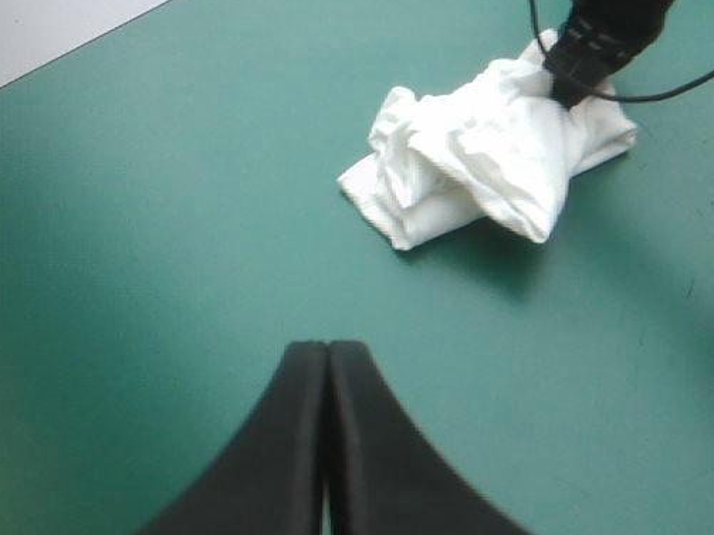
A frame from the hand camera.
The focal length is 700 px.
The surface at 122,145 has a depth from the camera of 0.602m.
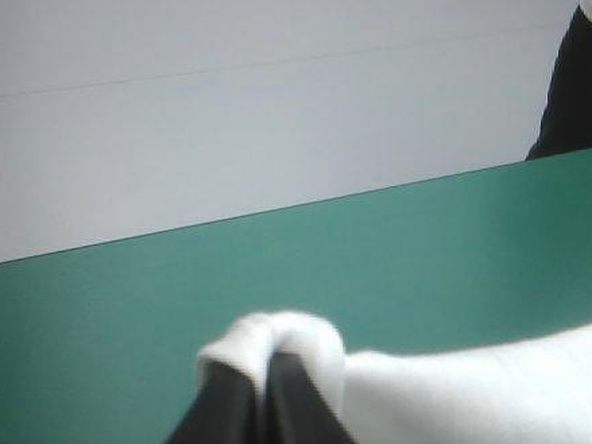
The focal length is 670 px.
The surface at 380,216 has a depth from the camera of 0.793m.
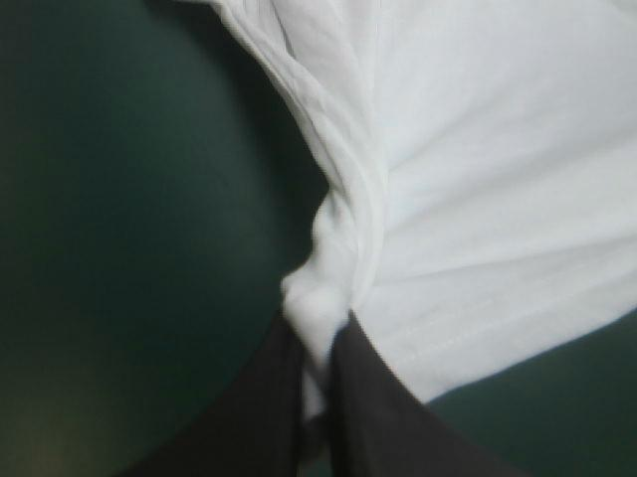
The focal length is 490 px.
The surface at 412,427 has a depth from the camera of 0.070m.
